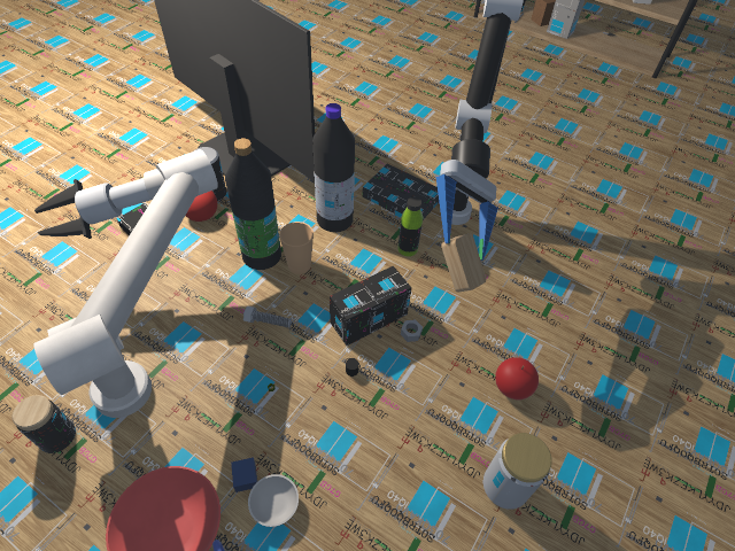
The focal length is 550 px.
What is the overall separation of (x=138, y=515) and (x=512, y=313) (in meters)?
0.794

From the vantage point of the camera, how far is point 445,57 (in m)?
1.789

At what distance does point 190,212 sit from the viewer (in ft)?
4.093

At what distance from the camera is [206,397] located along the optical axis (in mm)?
1020

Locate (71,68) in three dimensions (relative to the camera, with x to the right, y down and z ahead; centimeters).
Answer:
(-90.2, -63.3, 167.4)

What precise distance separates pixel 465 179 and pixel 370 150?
1.873 feet

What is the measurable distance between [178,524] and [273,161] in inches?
34.90

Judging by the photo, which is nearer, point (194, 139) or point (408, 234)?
point (408, 234)

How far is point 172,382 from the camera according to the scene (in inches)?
40.81

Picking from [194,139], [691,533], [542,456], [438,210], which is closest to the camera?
[542,456]

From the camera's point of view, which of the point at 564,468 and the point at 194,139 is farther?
the point at 194,139

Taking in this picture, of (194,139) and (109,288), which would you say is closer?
(109,288)

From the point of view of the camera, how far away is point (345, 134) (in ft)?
3.625

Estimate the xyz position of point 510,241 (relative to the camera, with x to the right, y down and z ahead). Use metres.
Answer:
(0.337, -0.080, 1.293)

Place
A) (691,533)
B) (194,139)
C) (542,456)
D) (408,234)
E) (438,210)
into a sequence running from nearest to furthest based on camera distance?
(542,456), (691,533), (408,234), (438,210), (194,139)

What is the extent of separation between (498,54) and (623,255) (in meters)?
0.587

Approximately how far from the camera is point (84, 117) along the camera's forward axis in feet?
5.006

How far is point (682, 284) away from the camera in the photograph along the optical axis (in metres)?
1.232

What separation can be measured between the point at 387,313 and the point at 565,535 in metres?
0.492

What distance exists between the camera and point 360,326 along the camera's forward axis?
107.2 centimetres

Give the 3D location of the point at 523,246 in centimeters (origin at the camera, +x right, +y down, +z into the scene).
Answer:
(36.5, -6.9, 128.6)

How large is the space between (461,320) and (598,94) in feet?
3.255

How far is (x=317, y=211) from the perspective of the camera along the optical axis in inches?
50.10
